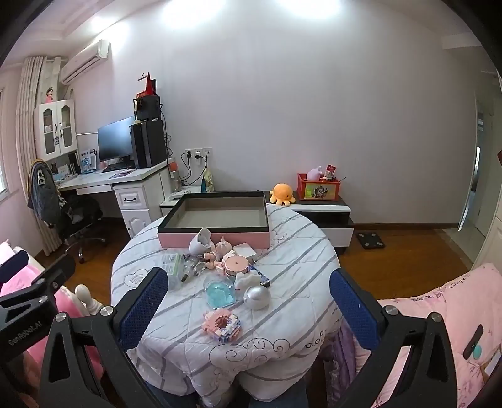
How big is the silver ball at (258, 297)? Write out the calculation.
Actual span ≈ 4.5 cm
Opposite edges: (243, 300), (270, 296)
Apparent span = √((270 − 243)² + (300 − 296)²) = 27 px
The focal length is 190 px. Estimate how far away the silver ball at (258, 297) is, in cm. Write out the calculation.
Distance from the camera = focal length × actual span ÷ apparent span = 190 × 4.5 ÷ 27 = 31.7 cm
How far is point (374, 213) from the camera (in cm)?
169.0
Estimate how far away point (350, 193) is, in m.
1.632
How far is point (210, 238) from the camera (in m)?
0.453
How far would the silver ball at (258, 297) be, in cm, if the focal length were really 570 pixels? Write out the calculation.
Distance from the camera = focal length × actual span ÷ apparent span = 570 × 4.5 ÷ 27 = 95.0 cm
